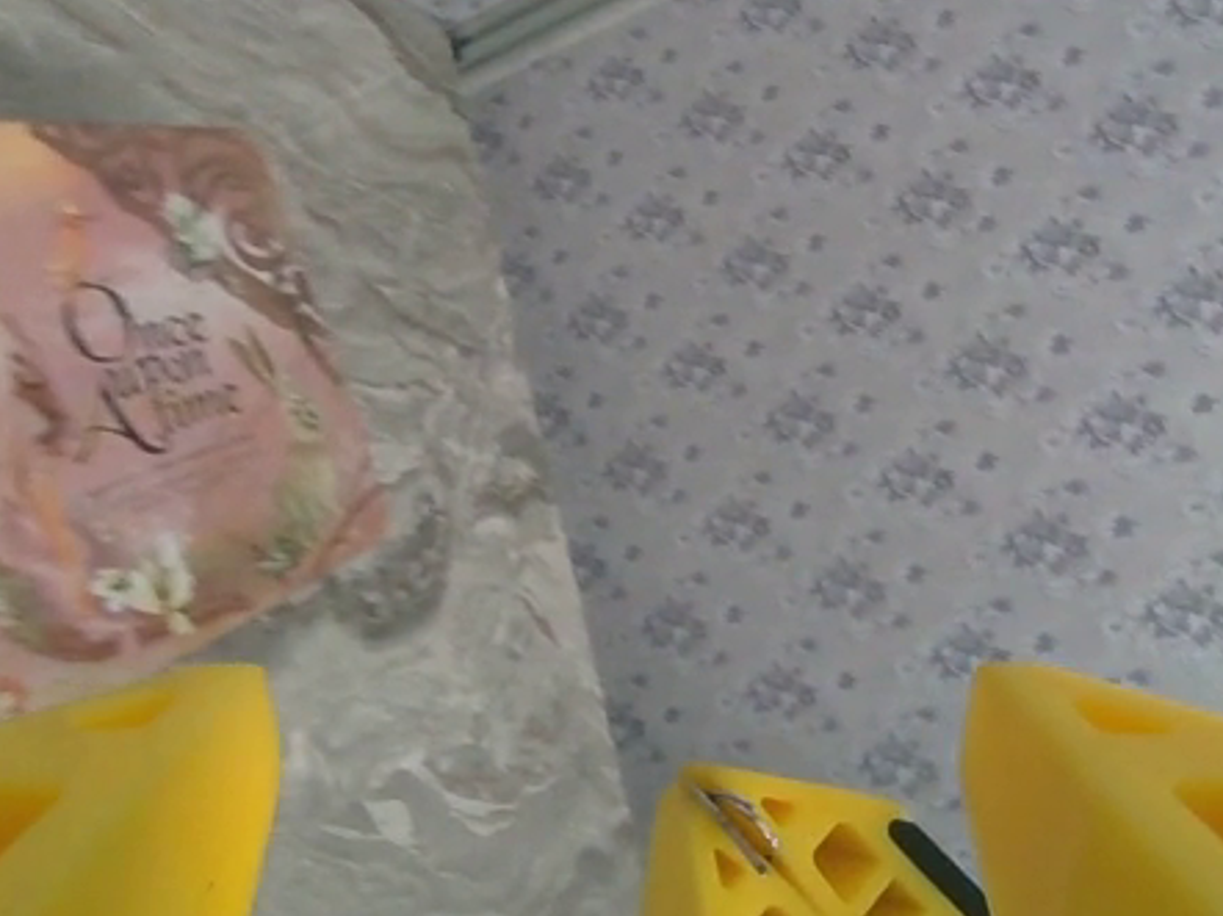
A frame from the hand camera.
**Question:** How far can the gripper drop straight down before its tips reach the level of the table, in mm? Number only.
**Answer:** 320

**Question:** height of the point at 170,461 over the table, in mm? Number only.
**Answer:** 84

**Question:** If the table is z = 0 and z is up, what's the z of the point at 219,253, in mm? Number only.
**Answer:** 86

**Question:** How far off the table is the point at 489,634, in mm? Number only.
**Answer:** 0

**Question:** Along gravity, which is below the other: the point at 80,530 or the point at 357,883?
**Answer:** point at 357,883

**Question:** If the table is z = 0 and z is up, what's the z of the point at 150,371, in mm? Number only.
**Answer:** 84

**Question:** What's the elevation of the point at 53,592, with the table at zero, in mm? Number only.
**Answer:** 84

